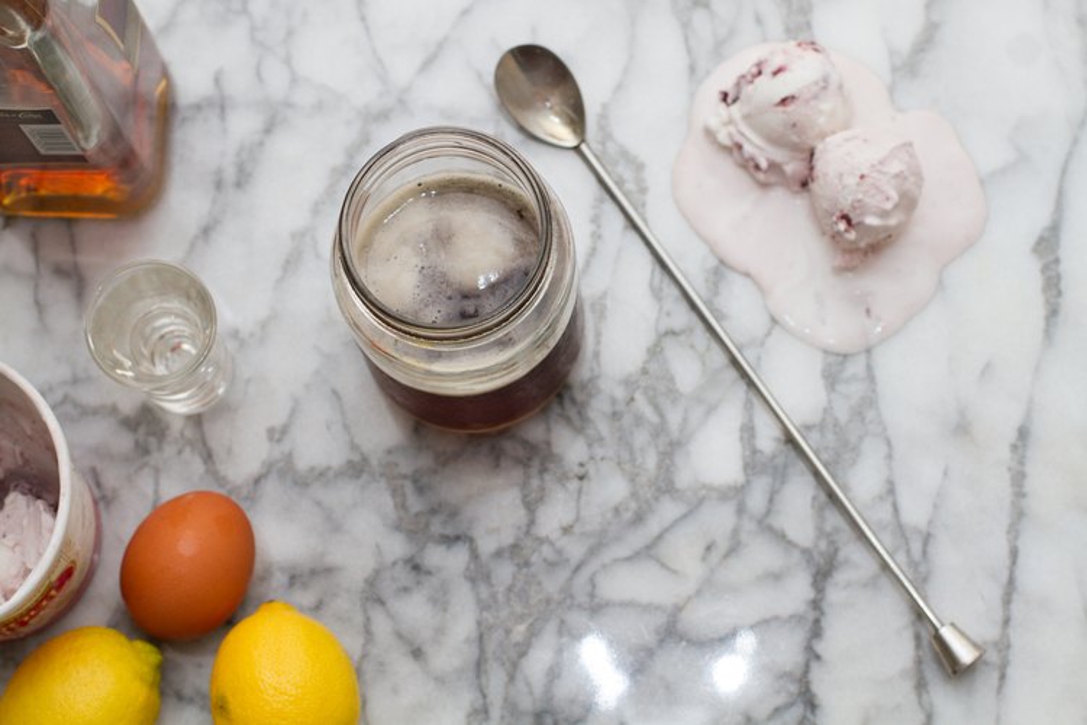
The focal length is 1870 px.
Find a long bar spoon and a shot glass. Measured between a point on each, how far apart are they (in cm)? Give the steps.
Long bar spoon: at (564, 128), depth: about 70.3 cm
Shot glass: at (160, 337), depth: about 69.5 cm
Difference in the image plane: about 16.9 cm
Depth difference = 70.3 - 69.5 = 0.8 cm
Distance = sqrt(difference in the image plane^2 + depth difference^2) = sqrt(16.9^2 + 0.8^2) = 16.9 cm
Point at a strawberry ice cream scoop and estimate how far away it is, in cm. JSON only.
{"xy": [781, 112], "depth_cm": 68.4}
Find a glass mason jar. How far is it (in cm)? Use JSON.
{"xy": [460, 279], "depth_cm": 62.5}
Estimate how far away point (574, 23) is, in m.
0.718
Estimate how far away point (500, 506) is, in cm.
68.5
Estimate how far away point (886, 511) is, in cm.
68.2
